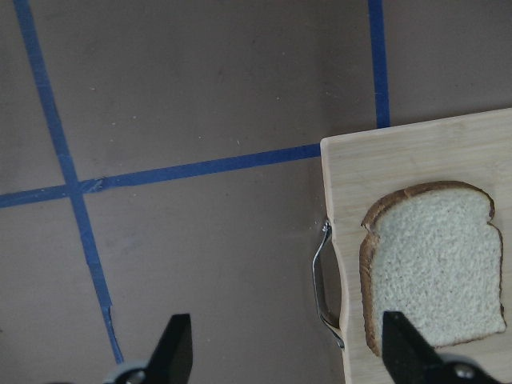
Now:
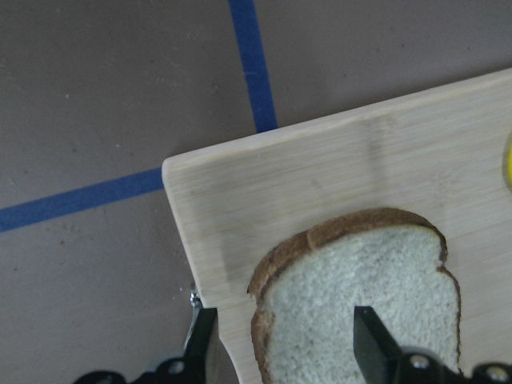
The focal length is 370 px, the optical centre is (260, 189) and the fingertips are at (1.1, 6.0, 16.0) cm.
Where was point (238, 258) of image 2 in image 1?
[359, 202]
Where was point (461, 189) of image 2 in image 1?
[506, 175]
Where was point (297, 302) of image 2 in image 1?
[394, 231]
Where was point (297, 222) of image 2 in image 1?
[398, 183]
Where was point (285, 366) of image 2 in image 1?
[381, 275]
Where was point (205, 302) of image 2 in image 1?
[334, 227]
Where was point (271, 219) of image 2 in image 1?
[382, 179]
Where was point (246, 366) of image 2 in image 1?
[352, 278]
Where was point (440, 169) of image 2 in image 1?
[493, 160]
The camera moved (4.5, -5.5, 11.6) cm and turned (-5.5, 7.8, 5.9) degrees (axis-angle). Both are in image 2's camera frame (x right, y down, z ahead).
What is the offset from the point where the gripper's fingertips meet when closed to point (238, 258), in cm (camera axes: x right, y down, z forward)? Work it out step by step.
Match in image 1: (359, 202)
Lens distortion: small
Corrected for the turn = (359, 202) rotated by (5.5, -7.8, -5.9) degrees = (306, 159)
Parallax in y = 159 - 258 = -99 px
Pixels from centre = 159 - 189 = -30 px
Depth = (focal length * move down - pixels from centre * move ahead) / parallax = (370 * (-5.5) - (-30) * 11.6) / (-99) = (-2035 - (-348)) / (-99) = -1687 / (-99) = 17.0 cm
Right of the camera = (x - centre x) * depth / focal length = (238 - 260) * 17.0 / 370 = -1.0 cm
Down from the camera = (y - centre y) * depth / focal length = (258 - 189) * 17.0 / 370 = 3.2 cm
From the fingertips = (right, down, depth) - fingertips = (-1.0, 3.2, 17.0) - (1.1, 6.0, 16.0) = (-2.1, -2.8, 1.0) cm
Between the fingers? no
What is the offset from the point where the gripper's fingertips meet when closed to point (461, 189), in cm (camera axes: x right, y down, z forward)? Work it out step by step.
Match in image 1: (506, 175)
Lens distortion: small
Corrected for the turn = (506, 175) rotated by (5.5, -7.8, -5.9) degrees = (437, 120)
Parallax in y = 120 - 189 = -69 px
Pixels from centre = 120 - 189 = -69 px
Depth = (focal length * move down - pixels from centre * move ahead) / parallax = (370 * (-5.5) - (-69) * 11.6) / (-69) = (-2035 - (-800.4)) / (-69) = -1234.6 / (-69) = 17.9 cm
Right of the camera = (x - centre x) * depth / focal length = (461 - 260) * 17.9 / 370 = 9.7 cm
Down from the camera = (y - centre y) * depth / focal length = (189 - 189) * 17.9 / 370 = 0.0 cm
From the fingertips = (right, down, depth) - fingertips = (9.7, 0.0, 17.9) - (1.1, 6.0, 16.0) = (8.6, -6.0, 1.9) cm
Between the fingers? no
